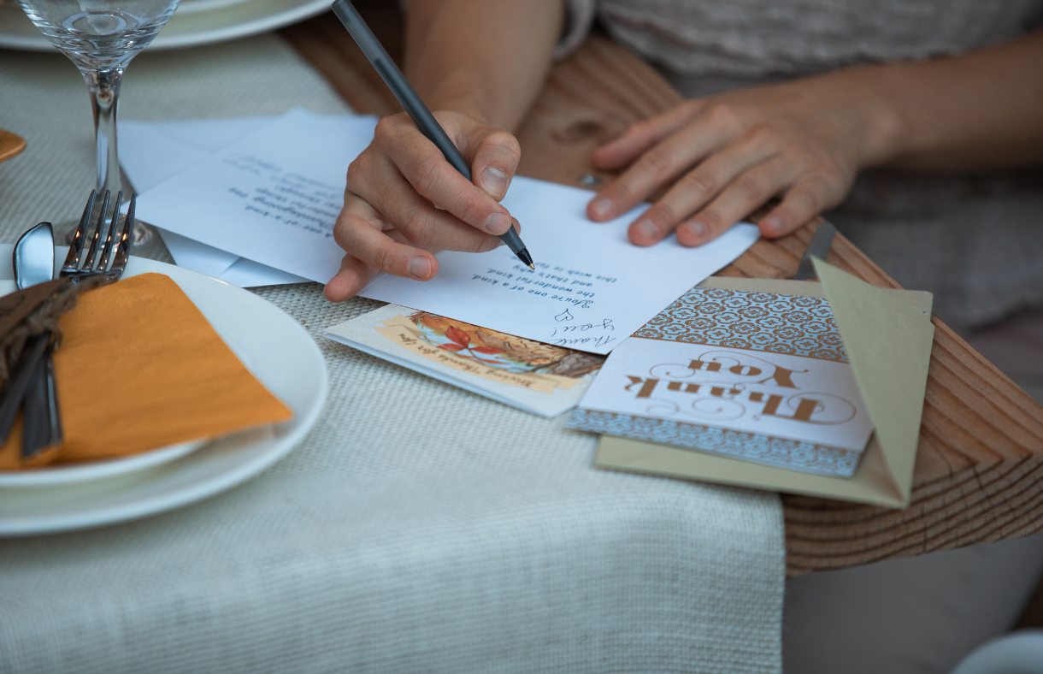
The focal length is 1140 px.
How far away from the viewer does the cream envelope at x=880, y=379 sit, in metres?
About 0.430 metres

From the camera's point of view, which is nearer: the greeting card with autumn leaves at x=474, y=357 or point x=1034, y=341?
The greeting card with autumn leaves at x=474, y=357

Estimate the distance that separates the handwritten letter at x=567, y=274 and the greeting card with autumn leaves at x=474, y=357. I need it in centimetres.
About 9.3 centimetres

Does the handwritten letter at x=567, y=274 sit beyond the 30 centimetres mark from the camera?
Yes

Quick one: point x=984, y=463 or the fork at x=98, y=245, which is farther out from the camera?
The fork at x=98, y=245

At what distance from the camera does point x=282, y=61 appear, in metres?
About 0.798 metres

